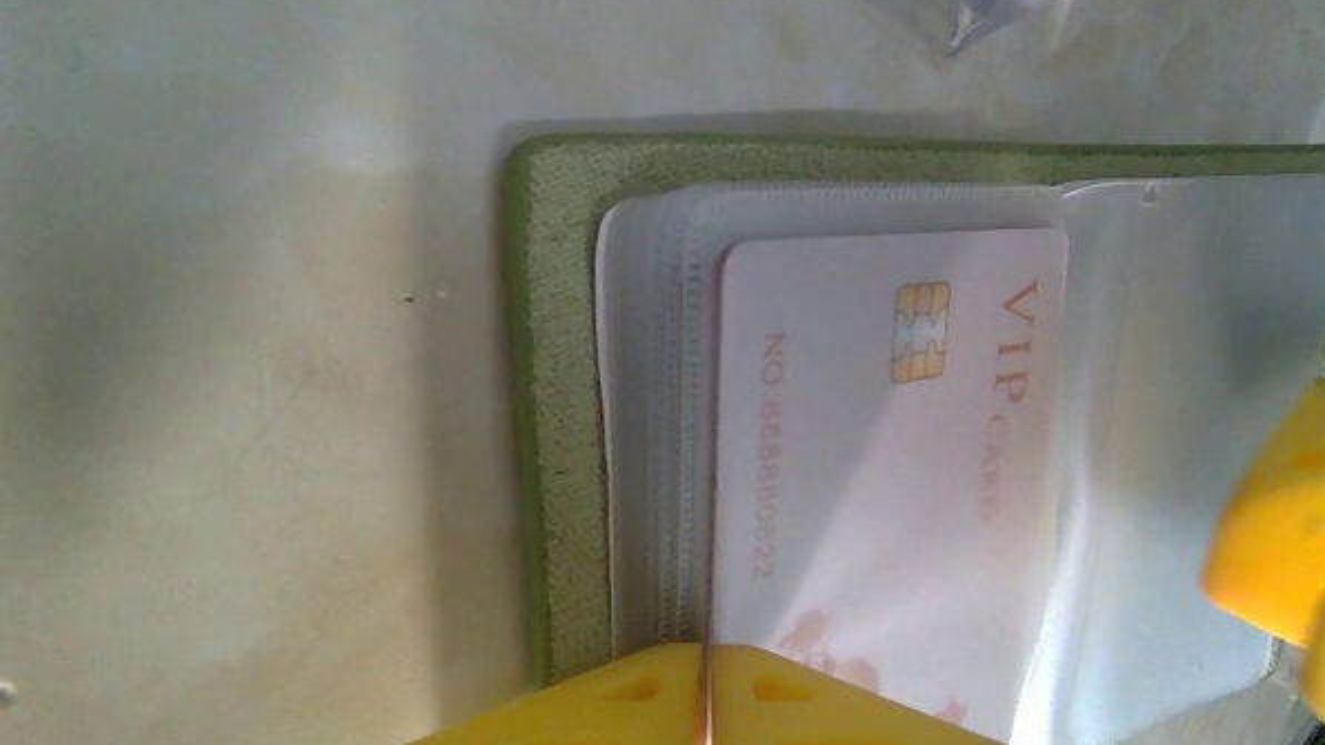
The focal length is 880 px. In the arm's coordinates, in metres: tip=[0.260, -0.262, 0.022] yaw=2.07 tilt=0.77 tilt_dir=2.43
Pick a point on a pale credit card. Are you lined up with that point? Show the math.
Pale credit card: at (885, 494)
Going straight down, the gripper lands at: (656, 657)
Offset right in the picture ≈ 0.022 m
Offset up in the picture ≈ 0.019 m
Picture right, in the arm's axes = (cos(yaw), sin(yaw)) = (cos(2.07), sin(2.07)) = (-0.479, 0.878)
Picture up, in the arm's axes = (-sin(yaw), cos(yaw)) = (-0.878, -0.479)
Move = offset right × picture right + offset up × picture up = 0.022 × (-0.479, 0.878) + 0.019 × (-0.878, -0.479) = (-0.027, 0.010) m
New position = tip + move = (0.260, -0.262) + (-0.027, 0.010) = (0.233, -0.252) m
Distance to move = √((-0.027)² + 0.010²) = 0.029 m
Lined up (within 0.02 m)? 0.029 ≥ 0.02, so no
